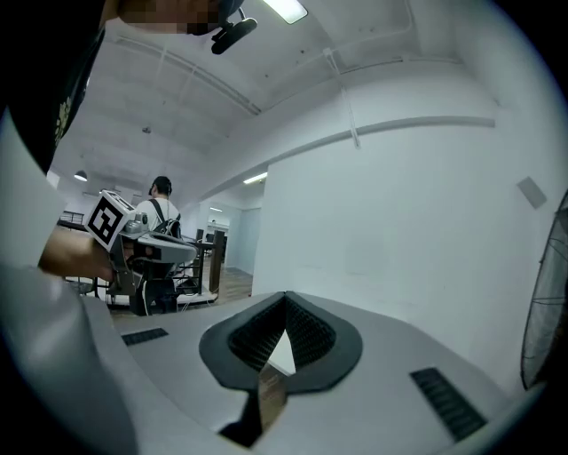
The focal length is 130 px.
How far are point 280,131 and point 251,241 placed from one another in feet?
12.650

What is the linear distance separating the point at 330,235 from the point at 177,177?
657.9 cm

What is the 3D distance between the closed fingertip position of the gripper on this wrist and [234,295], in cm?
313.1

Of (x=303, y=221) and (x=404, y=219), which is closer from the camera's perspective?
(x=404, y=219)

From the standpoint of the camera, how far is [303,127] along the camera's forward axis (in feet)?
4.191

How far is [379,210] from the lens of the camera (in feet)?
2.523

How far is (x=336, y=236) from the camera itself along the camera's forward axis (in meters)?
0.930

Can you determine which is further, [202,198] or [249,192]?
[249,192]

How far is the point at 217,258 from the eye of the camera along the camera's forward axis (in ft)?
7.496

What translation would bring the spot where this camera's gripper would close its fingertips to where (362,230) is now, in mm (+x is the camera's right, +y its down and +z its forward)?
(523, -21, 716)

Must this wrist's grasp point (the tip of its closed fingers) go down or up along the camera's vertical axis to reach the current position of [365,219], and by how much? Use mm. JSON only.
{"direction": "up", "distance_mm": 93}

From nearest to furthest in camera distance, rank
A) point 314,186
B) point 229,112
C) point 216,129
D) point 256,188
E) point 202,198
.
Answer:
1. point 314,186
2. point 229,112
3. point 216,129
4. point 202,198
5. point 256,188

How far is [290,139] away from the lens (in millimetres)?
1363

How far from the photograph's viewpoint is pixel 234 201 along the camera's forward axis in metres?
5.156

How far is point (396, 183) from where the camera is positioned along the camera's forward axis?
0.713 m

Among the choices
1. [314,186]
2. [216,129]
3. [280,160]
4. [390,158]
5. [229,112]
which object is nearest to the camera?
[390,158]

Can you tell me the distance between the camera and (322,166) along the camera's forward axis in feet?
3.624

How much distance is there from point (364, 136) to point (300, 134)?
2.227 ft

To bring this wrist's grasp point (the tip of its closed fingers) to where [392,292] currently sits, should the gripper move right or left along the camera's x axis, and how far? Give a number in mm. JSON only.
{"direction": "right", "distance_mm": 652}

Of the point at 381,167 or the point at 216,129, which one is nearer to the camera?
the point at 381,167

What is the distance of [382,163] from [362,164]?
0.151 metres

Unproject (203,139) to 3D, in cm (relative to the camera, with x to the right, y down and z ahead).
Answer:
(-239.2, -254.3, 315.3)

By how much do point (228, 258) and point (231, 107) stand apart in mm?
4887

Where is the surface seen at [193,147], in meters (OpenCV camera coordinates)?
(-3.011, -2.567, 3.531)

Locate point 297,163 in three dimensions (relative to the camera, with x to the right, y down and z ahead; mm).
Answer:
(128, -648, 1301)

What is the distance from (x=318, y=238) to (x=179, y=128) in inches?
178.87

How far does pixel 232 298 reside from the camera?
8.144ft
